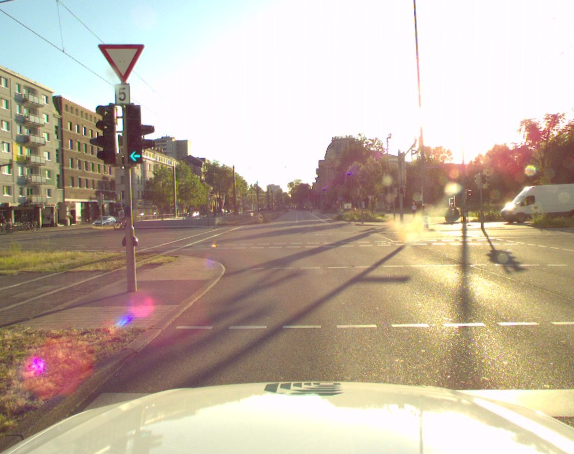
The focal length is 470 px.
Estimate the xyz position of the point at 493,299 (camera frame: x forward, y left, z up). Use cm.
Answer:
(740, -328, -113)

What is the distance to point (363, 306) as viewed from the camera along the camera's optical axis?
710 cm

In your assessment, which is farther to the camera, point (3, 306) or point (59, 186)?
point (59, 186)

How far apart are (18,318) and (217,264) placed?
606cm

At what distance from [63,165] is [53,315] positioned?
76563 mm

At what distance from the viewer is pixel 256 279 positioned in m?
10.1

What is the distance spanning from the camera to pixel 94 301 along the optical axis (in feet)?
26.8

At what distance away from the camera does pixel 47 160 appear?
233 feet

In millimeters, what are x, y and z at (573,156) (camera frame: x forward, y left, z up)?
(68631, -42877, 10472)

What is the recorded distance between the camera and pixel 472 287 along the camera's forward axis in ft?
28.1

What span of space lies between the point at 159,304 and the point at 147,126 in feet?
11.1

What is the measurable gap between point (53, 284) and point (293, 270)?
17.8 feet

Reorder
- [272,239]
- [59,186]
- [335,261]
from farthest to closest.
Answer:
[59,186] → [272,239] → [335,261]

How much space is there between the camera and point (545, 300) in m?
7.31

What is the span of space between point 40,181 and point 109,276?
64.2 metres

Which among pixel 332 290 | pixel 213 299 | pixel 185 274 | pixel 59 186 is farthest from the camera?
pixel 59 186

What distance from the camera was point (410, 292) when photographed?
8154mm

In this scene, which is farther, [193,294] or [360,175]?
[360,175]

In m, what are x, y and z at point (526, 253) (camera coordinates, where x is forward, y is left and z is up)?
(14.43, -7.46, -0.79)

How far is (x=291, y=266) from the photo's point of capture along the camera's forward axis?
1208 cm

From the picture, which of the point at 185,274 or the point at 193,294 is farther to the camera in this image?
the point at 185,274

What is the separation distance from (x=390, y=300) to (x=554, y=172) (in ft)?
252

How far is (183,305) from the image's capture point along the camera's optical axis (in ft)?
24.5
